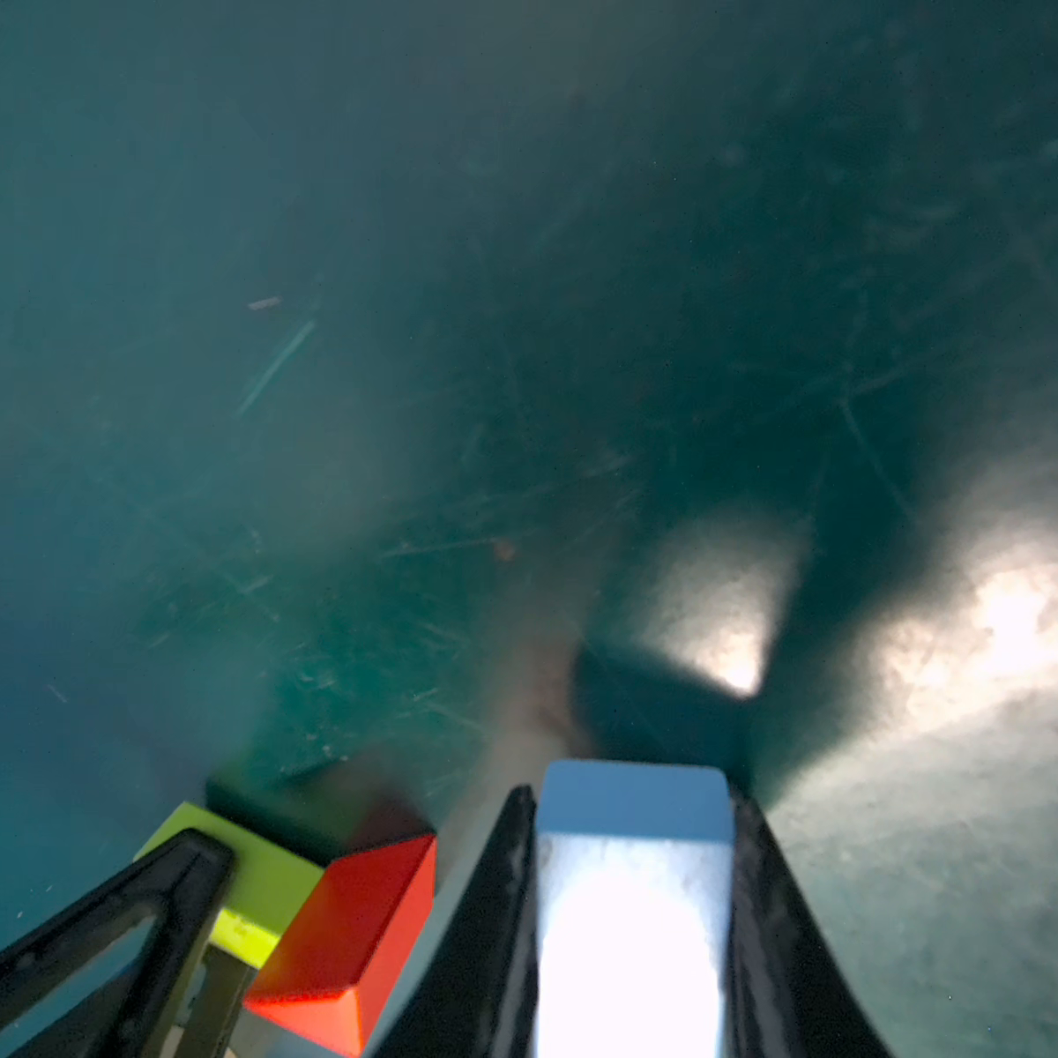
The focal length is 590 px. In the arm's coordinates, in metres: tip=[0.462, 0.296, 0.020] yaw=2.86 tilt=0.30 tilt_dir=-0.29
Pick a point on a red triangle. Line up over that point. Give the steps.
Red triangle: at (348, 935)
Going straight down, the gripper lands at: (632, 859)
Gap right in the image ≈ -0.051 m
Gap up in the image ≈ -0.027 m
Image right, in the arm's axes = (cos(yaw), sin(yaw)) = (cos(2.86), sin(2.86)) = (-0.961, 0.278)
Image up, in the arm's axes = (-sin(yaw), cos(yaw)) = (-0.278, -0.961)
Move = gap right × image right + gap up × image up = -0.051 × (-0.961, 0.278) + (-0.027) × (-0.278, -0.961) = (0.057, 0.012) m
Goal = tip + move = (0.462, 0.296) + (0.057, 0.012) = (0.519, 0.308) m
Length of the move = √(0.057² + 0.012²) = 0.058 m
Lined up before moving (within 0.02 m)? 0.058 ≥ 0.02, so no
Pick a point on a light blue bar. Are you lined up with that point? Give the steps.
Light blue bar: at (635, 906)
Going straight down, the gripper lands at: (632, 859)
Gap right in the image ≈ 0.004 m
Gap up in the image ≈ 0.008 m (as if seen from straight overhead; perspective puts the point's pixel below the landing spot)
Image right, in the arm's axes = (cos(yaw), sin(yaw)) = (cos(2.86), sin(2.86)) = (-0.961, 0.278)
Image up, in the arm's axes = (-sin(yaw), cos(yaw)) = (-0.278, -0.961)
Move = gap right × image right + gap up × image up = 0.004 × (-0.961, 0.278) + 0.008 × (-0.278, -0.961) = (-0.006, -0.007) m
Goal = tip + move = (0.462, 0.296) + (-0.006, -0.007) = (0.456, 0.289) m
Length of the move = √((-0.006)² + (-0.007)²) = 0.009 m
Lined up (within 0.02 m)? 0.009 < 0.02, so yes
